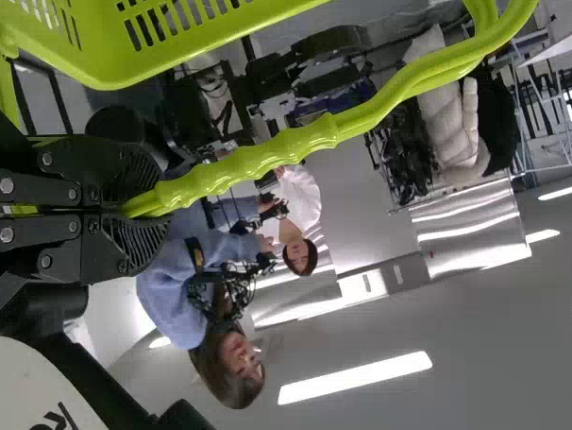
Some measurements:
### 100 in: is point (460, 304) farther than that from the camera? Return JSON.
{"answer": true}

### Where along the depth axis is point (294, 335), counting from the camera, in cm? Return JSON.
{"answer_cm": 424.3}

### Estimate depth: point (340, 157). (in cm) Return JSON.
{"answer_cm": 479.7}

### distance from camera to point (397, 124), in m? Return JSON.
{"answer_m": 3.088}

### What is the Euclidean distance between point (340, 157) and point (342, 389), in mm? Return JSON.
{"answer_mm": 2872}

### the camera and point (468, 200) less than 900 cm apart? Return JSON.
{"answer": true}

